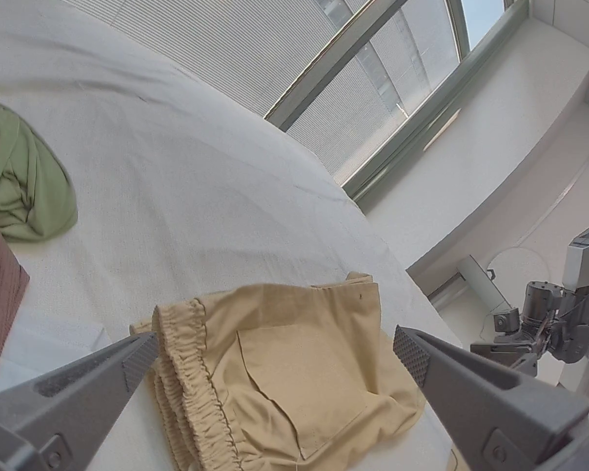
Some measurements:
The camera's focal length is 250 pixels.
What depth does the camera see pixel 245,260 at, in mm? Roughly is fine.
337

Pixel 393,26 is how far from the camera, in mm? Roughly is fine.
1227

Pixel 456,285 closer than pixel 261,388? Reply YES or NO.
NO

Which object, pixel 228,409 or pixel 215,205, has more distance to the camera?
pixel 215,205

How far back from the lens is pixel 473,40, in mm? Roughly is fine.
1623

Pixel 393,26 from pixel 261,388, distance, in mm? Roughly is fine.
1885

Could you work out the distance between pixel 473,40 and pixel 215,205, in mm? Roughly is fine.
2754

